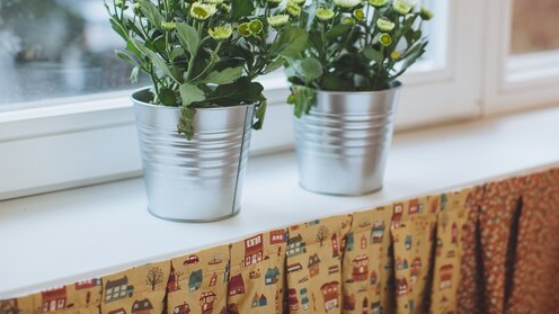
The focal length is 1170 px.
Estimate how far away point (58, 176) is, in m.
1.223
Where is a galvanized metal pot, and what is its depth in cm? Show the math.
Position in the image: (194, 160)
Edges: (147, 88), (222, 217)
Apparent size = sqrt((222 - 147)^2 + (217 - 88)^2) = 149 px
Real size ≈ 14.5 cm
Distance from the camera = focal length * real size / apparent size = 1170 * 14.5 / 149 = 113.9 cm
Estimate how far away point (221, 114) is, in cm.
111.7
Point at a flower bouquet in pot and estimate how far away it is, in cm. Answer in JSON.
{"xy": [200, 81], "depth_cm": 109.9}
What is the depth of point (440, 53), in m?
1.538
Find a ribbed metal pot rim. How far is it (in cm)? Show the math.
Position in the image: (176, 107)
Edges: (131, 97), (254, 105)
Apparent size = sqrt((254 - 131)^2 + (105 - 97)^2) = 123 px
Real size ≈ 12.2 cm
Distance from the camera = focal length * real size / apparent size = 1170 * 12.2 / 123 = 116.0 cm
